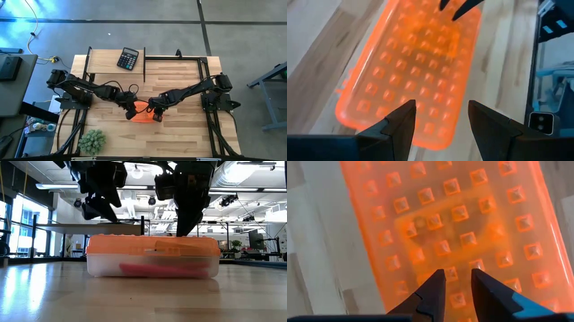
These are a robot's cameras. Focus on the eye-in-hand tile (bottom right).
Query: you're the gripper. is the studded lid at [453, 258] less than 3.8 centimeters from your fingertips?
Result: yes
